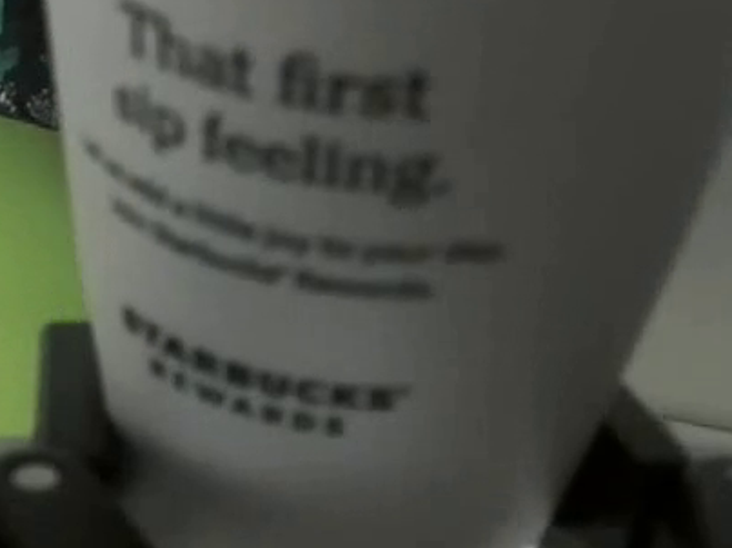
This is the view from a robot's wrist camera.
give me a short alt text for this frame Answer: Blurry, dim close-up of a white Starbucks Rewards cup between dark gripper parts.
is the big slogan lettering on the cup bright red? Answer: no, it's dark grey or black
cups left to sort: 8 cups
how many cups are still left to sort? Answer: There are 8 cups left to sort.
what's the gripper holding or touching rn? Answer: a white Starbucks cup
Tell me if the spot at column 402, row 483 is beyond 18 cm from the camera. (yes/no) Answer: no
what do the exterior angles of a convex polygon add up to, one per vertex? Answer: They always add up to 360 degrees.
